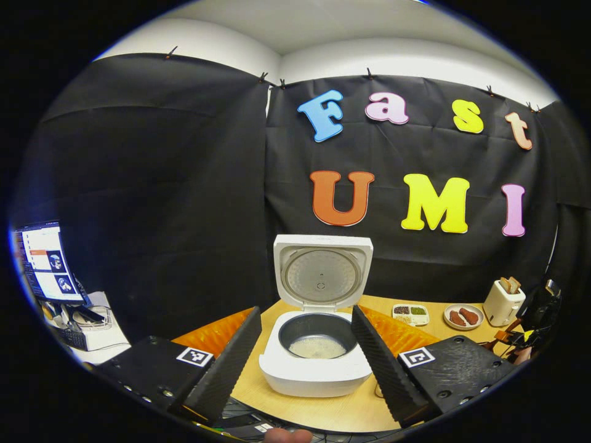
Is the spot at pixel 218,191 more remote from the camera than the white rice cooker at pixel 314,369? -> yes
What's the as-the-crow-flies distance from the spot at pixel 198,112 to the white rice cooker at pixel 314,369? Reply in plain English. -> The vector from the spot at pixel 198,112 to the white rice cooker at pixel 314,369 has a length of 105 cm.
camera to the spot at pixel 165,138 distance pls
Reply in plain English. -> From the lens, the spot at pixel 165,138 is about 59 cm away.
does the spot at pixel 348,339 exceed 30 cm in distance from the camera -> yes
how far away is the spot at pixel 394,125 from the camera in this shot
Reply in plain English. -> The camera sees the spot at pixel 394,125 at a depth of 74 cm.
